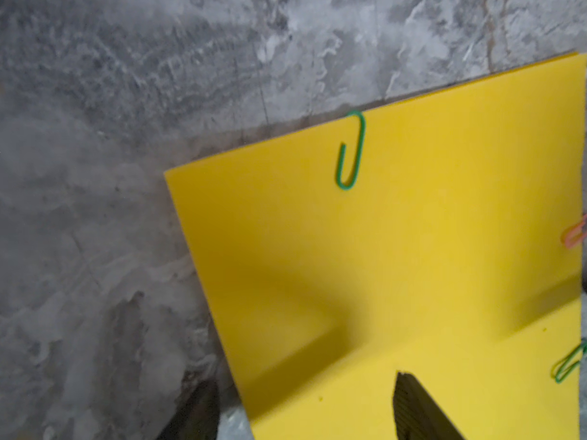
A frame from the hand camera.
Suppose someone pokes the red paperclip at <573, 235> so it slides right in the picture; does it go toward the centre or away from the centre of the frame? away from the centre
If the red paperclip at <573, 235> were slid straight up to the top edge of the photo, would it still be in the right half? yes
